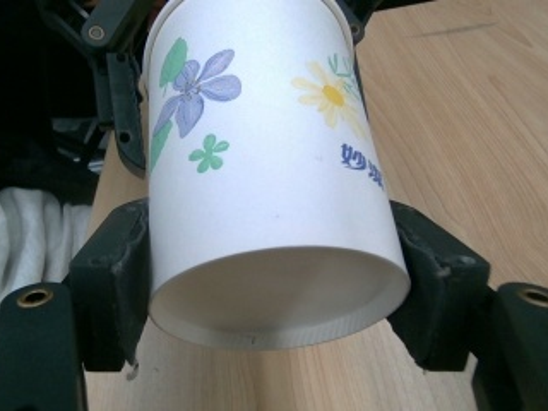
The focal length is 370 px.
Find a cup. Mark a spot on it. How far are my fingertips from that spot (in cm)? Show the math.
Where the fingertips would meet: pixel (259, 226), depth ≈ 11.2 cm
Cup: pixel (271, 172), depth ≈ 6.7 cm
Forward = object depth − fingertip depth = 6.7 − 11.2 = -4.5 cm
Right of the fingertips ≈ -0.1 cm
Down from the fingertips ≈ -1.2 cm
Straight-line distance = √(forward² + right² + down²) = √((-4.5)² + (-0.1)² + (-1.2)²) = 4.7 cm
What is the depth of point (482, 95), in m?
0.307
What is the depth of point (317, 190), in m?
0.066
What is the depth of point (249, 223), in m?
0.064
